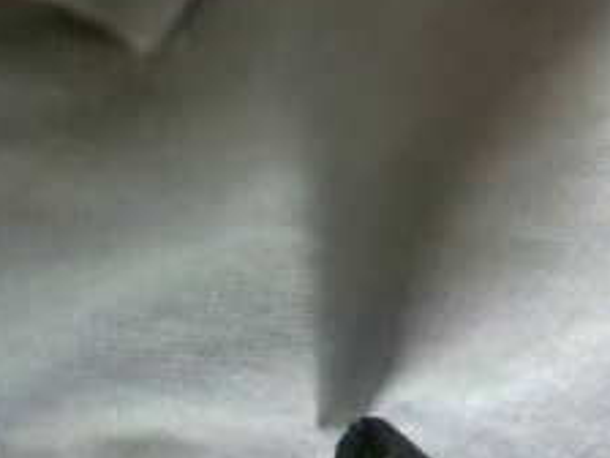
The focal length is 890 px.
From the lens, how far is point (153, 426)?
0.105 meters

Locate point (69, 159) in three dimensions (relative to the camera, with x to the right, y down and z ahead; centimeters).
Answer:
(-2.2, -0.6, 8.0)

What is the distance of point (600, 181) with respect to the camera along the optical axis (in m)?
0.104

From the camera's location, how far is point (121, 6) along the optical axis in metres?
0.074

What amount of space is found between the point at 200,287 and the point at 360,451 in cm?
2.3

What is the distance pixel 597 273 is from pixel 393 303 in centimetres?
2.5

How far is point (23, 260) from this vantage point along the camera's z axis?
0.085 m

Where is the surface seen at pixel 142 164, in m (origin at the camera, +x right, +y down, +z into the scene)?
(-0.016, -0.006, 0.083)

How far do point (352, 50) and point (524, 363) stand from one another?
0.050 m

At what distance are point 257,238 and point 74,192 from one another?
21mm

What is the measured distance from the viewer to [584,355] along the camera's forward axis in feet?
0.386

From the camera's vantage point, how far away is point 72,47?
0.076 metres

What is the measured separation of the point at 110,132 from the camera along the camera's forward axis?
0.263 ft

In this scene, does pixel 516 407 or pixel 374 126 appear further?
pixel 516 407

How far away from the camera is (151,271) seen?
9.2 cm

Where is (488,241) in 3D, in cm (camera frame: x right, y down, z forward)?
(2.0, 0.1, 10.4)

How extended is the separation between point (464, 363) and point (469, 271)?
0.045 feet

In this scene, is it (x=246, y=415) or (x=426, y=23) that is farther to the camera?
(x=246, y=415)

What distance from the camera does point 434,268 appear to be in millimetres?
104

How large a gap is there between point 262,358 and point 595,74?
0.047m
